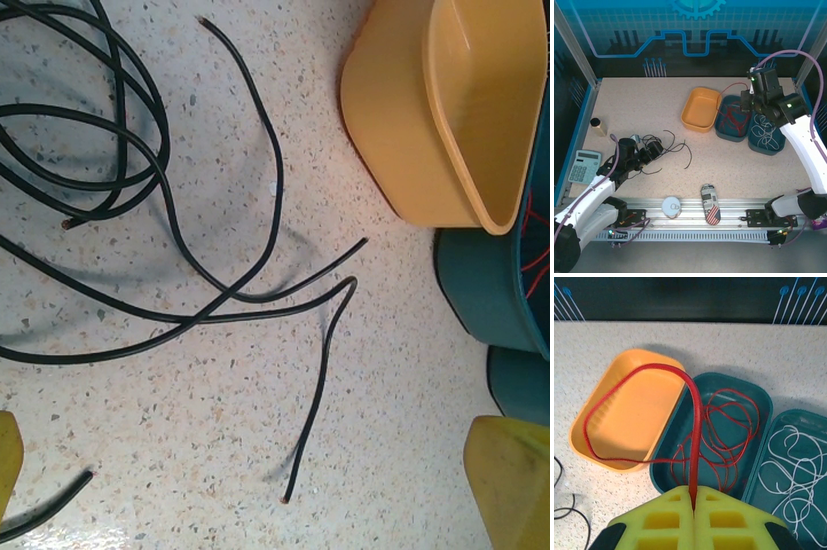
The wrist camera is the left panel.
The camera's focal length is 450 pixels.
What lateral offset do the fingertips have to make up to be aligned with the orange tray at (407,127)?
right: 9.1cm
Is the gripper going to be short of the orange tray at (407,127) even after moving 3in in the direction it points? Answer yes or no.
yes
